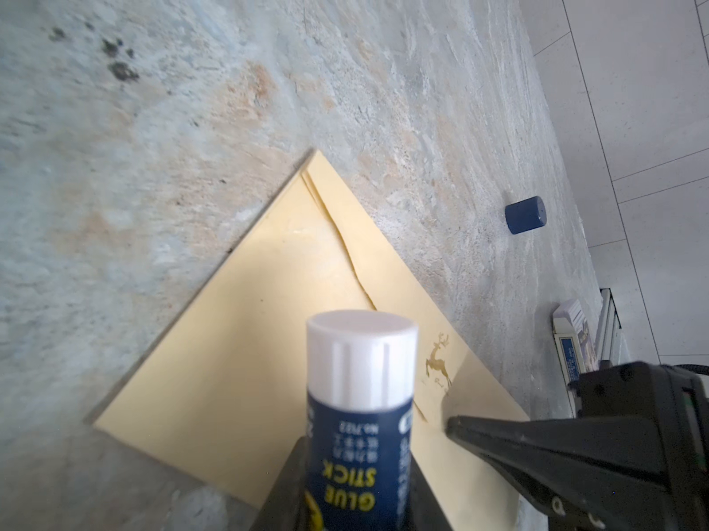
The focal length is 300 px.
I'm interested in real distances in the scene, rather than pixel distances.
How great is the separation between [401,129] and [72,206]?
6.19 inches

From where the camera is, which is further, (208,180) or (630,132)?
(630,132)

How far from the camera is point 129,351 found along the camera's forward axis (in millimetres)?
71

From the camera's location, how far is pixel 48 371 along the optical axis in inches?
2.39

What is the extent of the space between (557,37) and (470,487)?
65.4 cm

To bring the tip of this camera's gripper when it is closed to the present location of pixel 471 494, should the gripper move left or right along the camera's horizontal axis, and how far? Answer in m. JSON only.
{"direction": "right", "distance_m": 0.067}

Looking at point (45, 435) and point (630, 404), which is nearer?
point (45, 435)

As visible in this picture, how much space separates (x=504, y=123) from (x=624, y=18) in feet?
1.169

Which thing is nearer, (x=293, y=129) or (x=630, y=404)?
(x=293, y=129)

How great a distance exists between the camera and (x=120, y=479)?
0.211 feet

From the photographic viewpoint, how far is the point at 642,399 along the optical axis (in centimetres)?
13.8

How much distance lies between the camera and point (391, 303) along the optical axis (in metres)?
0.139

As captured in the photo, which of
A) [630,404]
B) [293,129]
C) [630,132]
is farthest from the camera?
[630,132]

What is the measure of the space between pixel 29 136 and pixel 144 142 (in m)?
0.023

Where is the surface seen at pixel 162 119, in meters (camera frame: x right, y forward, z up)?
(-0.057, 0.089, 0.041)

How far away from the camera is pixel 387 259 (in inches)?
5.68

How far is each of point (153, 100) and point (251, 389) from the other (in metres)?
0.085

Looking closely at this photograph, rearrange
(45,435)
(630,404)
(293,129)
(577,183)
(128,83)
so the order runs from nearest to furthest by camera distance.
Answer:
1. (45,435)
2. (128,83)
3. (293,129)
4. (630,404)
5. (577,183)

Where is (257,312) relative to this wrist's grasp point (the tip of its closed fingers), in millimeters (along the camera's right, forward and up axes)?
(-27, 3, 42)

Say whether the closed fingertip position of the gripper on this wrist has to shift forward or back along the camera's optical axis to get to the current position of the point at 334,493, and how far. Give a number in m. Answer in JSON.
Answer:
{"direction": "back", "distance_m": 0.032}

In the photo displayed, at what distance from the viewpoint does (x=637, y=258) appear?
1.785 feet

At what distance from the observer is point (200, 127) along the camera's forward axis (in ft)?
0.315

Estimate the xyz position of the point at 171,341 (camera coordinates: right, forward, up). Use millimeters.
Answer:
(-49, 77, -19)

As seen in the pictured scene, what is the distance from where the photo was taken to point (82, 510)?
59 mm

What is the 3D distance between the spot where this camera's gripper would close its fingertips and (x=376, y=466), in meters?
0.039

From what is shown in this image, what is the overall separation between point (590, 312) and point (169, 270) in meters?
0.537

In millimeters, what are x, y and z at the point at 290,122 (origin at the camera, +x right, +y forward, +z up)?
(-26, 122, 54)
